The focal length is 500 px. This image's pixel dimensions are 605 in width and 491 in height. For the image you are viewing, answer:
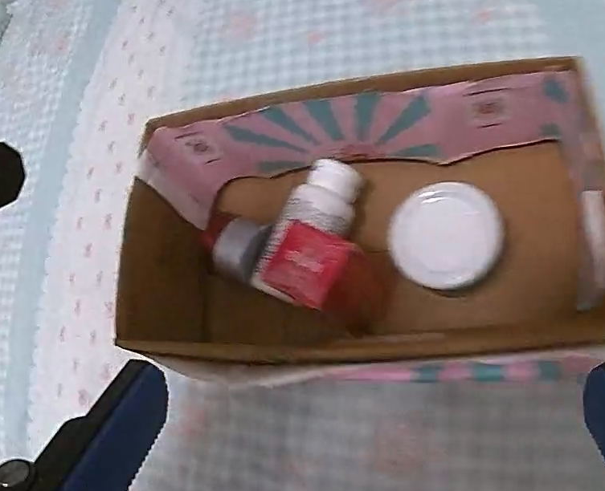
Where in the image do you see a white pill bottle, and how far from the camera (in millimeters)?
[328,196], 352 millimeters

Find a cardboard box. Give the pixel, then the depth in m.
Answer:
[167, 321], 0.362 m

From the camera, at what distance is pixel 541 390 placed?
0.28 meters

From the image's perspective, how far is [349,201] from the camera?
0.36 meters

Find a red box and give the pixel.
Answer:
[305, 269]

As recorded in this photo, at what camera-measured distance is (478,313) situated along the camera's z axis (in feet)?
1.03

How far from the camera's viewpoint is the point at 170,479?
1.226 feet

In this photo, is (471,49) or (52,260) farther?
(52,260)

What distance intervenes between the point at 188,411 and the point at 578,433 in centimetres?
29.6

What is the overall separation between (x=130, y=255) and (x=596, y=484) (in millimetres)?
354

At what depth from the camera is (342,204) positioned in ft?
1.16

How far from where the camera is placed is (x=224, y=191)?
0.43m

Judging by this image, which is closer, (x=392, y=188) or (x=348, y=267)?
(x=348, y=267)

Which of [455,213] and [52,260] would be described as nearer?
[455,213]

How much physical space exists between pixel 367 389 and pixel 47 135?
516 millimetres

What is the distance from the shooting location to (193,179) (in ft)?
1.32

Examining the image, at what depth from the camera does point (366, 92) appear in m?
0.30

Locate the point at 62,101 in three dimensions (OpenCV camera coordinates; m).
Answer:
(-0.329, -0.187, 0.587)

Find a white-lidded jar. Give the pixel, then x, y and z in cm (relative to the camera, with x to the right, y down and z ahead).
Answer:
[446,234], at (8.8, -0.6, 29.3)

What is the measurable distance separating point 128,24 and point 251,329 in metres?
0.45

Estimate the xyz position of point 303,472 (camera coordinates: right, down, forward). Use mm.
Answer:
(-3, 164, 331)
